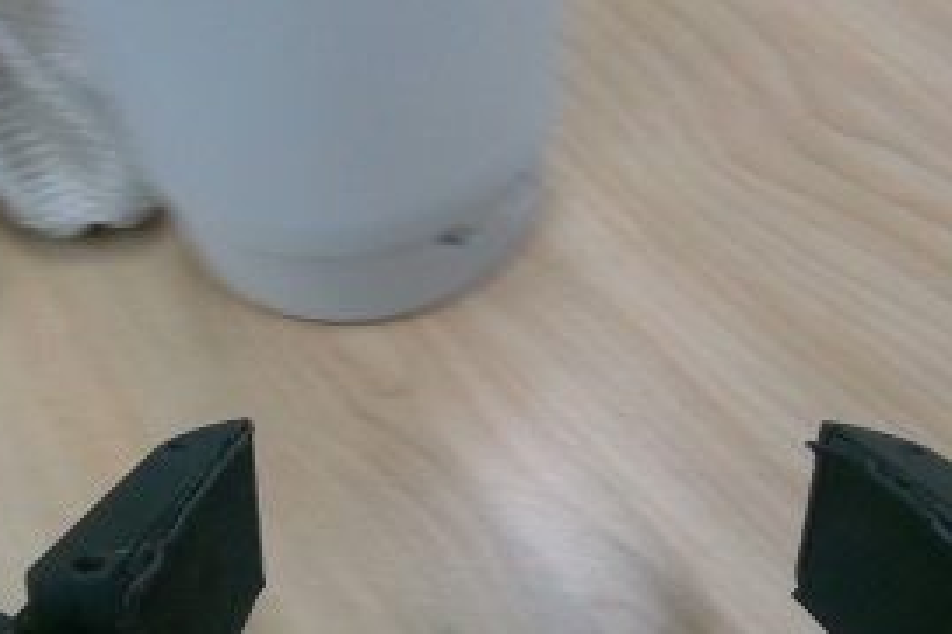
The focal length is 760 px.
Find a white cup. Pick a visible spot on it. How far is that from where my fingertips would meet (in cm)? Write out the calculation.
Where the fingertips would meet: pixel (523, 474), depth ~ 11.2 cm
White cup: pixel (337, 117), depth ~ 11.1 cm
Ahead = object depth - fingertip depth = 11.1 - 11.2 = -0.1 cm
Right of the fingertips ~ -2.7 cm
Down from the fingertips ~ -5.2 cm
Distance = sqrt(ahead**2 + right**2 + down**2) = sqrt((-0.1)**2 + (-2.7)**2 + (-5.2)**2) = 5.9 cm
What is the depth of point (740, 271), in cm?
16.0
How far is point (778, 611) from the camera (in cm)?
13.1
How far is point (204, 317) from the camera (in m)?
0.16
